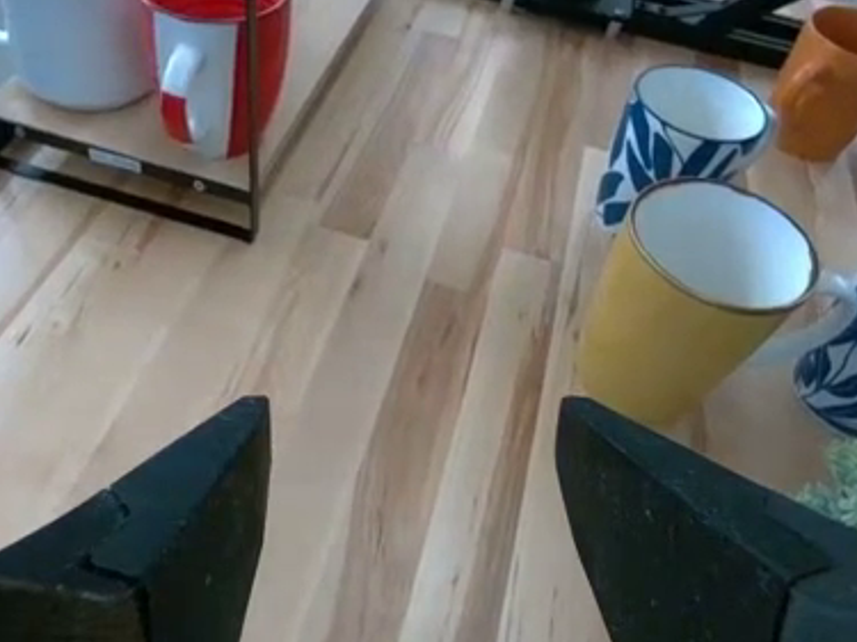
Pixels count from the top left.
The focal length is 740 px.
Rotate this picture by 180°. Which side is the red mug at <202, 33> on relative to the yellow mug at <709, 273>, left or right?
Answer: right
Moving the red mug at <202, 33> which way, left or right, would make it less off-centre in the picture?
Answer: right
